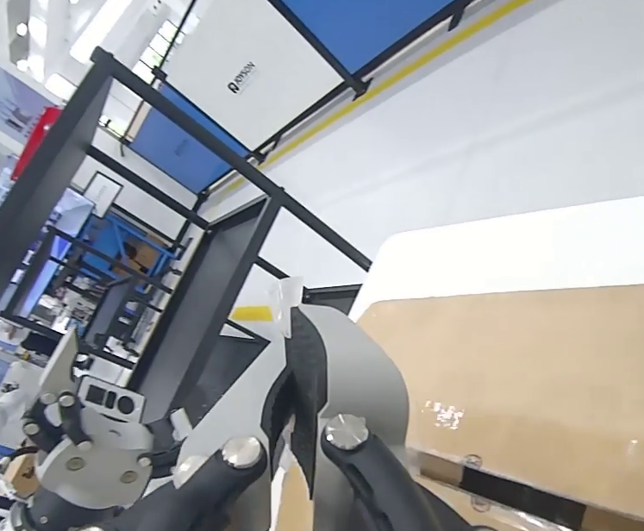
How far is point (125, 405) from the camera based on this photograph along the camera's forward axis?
364 mm

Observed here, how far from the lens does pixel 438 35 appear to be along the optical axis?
2.578m

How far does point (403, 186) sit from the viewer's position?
6.368 ft

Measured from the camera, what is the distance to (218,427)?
0.285 feet

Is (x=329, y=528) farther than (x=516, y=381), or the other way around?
(x=516, y=381)

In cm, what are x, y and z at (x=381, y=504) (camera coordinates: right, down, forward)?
(1.0, 4.2, 6.9)

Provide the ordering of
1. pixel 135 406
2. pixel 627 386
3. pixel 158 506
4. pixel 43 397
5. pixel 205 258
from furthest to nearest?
pixel 205 258
pixel 135 406
pixel 43 397
pixel 627 386
pixel 158 506

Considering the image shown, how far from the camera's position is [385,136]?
92.90 inches

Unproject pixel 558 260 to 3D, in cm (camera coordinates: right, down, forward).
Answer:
(24.1, -0.2, 43.3)

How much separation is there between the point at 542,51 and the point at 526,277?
1.675 m

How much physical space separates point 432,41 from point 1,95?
282.4 cm

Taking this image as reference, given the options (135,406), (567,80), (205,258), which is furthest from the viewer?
(567,80)

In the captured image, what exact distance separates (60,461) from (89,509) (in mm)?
44

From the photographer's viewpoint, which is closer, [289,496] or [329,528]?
[329,528]

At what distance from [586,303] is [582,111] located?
4.797ft

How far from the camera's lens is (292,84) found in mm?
3138

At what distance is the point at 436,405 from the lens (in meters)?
0.251

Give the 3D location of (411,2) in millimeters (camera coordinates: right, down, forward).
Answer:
(483, -1425, 2396)

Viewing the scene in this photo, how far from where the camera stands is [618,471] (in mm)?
164

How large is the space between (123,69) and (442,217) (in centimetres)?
124.8

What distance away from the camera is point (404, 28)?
2539 millimetres

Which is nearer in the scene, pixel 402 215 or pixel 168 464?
pixel 168 464

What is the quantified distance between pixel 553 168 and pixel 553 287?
3.625 ft
